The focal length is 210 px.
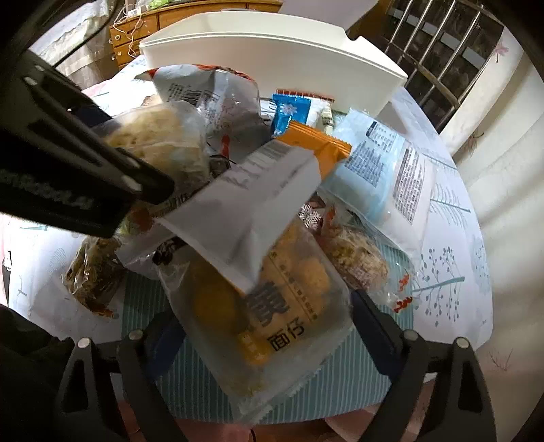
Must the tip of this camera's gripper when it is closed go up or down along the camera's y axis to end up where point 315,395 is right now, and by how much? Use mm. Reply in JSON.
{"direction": "down", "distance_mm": 79}

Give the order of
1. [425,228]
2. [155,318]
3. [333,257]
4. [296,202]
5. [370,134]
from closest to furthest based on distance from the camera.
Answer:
[155,318]
[296,202]
[333,257]
[425,228]
[370,134]

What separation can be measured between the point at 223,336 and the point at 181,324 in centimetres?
2.0

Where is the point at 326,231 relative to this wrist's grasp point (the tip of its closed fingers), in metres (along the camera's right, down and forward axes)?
(0.033, -0.038, 0.002)

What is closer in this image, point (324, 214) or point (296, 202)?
point (296, 202)

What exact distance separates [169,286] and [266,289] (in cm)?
4.5

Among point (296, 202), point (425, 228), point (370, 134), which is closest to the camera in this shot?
point (296, 202)

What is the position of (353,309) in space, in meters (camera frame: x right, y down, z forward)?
(0.041, 0.039, 0.096)

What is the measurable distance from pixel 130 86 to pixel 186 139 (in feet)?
0.959

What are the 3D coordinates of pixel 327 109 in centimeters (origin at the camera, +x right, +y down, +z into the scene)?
(6.0, -13.7, 19.5)

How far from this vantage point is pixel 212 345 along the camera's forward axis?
0.080m

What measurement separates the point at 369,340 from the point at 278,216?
0.229 ft

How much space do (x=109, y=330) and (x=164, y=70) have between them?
0.627 feet

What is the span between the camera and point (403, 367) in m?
0.048

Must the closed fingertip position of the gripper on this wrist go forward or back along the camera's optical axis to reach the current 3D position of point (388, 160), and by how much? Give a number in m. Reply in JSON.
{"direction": "forward", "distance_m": 0.039}

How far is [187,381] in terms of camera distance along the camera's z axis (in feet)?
0.355

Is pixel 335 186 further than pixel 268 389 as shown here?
Yes

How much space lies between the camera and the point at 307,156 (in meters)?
0.112

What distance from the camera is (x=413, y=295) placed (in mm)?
151

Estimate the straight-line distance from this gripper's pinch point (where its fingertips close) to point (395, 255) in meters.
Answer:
0.103

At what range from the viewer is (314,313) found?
0.095 meters

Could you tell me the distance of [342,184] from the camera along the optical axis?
5.75 inches

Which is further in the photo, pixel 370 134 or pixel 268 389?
pixel 370 134

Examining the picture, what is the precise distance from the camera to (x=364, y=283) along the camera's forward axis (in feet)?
0.397

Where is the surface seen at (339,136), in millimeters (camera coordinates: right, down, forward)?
(60, -87, 167)

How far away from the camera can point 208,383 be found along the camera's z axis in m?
0.110
